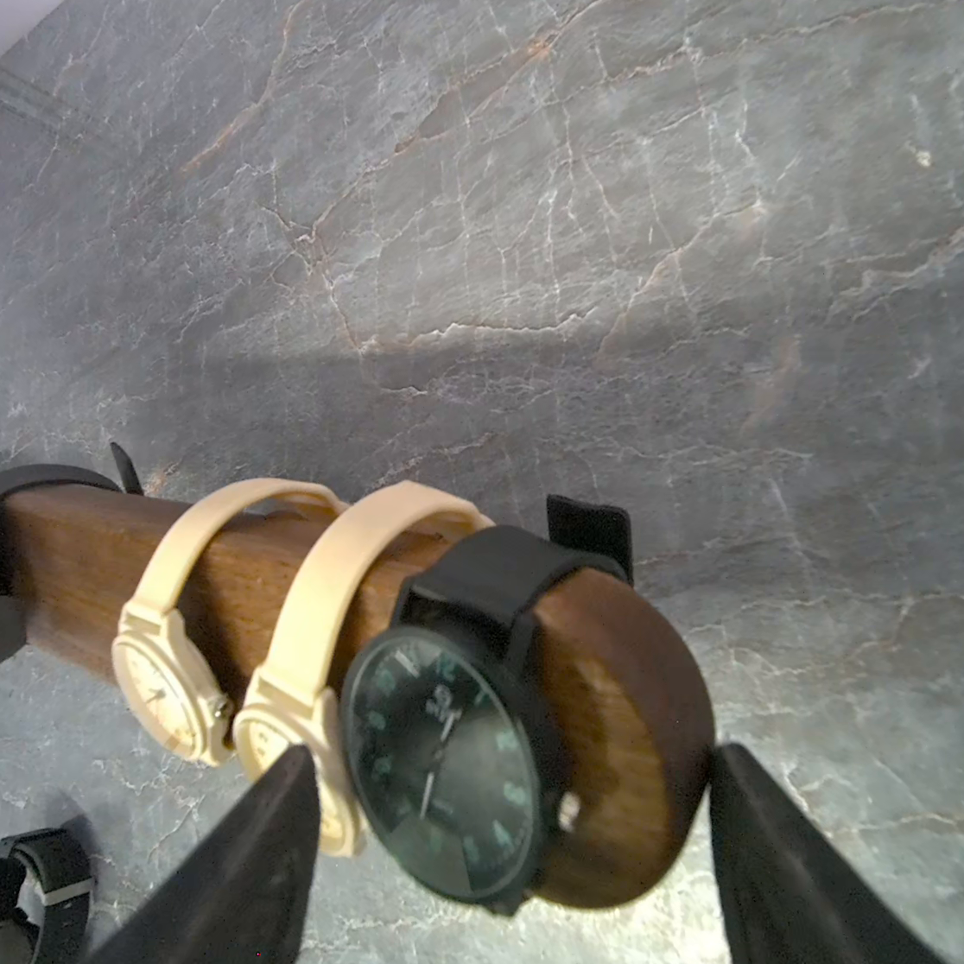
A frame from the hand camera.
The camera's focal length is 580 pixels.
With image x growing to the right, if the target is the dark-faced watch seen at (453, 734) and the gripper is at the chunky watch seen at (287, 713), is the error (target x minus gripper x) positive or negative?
positive

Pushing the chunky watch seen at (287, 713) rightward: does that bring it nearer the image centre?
yes

